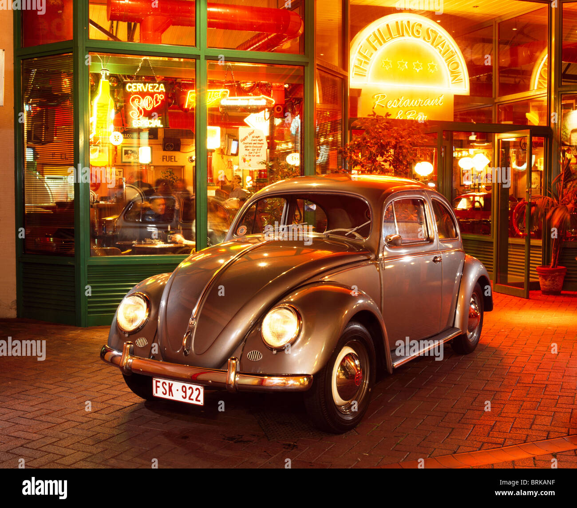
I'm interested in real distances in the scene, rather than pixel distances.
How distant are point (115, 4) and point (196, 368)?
5749mm

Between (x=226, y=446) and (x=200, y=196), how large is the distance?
4.75 metres

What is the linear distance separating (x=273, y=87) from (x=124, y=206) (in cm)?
262

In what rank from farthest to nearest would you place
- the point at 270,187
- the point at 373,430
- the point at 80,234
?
the point at 80,234 > the point at 270,187 > the point at 373,430

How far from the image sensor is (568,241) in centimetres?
1078

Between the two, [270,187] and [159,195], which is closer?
[270,187]

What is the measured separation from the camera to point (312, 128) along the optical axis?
8.84 metres

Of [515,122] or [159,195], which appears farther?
[515,122]

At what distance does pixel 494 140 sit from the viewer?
11234 mm

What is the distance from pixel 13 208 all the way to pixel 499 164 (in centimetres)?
780

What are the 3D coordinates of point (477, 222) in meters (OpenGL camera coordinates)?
(3.45, 0.57, -11.66)

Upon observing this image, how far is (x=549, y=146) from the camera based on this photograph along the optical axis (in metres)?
11.0

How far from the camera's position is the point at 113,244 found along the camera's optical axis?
26.5 feet

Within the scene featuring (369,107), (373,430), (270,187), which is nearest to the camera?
(373,430)

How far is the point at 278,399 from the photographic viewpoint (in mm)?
5078

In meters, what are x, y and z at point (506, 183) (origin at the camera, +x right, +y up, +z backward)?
(3.73, 1.20, -10.97)

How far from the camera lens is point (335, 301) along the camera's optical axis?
14.0ft

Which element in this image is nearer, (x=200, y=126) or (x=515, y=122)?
(x=200, y=126)

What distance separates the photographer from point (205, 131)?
8375mm

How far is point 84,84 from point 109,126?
58 centimetres

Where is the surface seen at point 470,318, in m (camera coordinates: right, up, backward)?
(1.90, -0.68, -6.71)

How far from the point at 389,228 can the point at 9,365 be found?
3817 millimetres

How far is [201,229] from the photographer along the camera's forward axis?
8359 millimetres
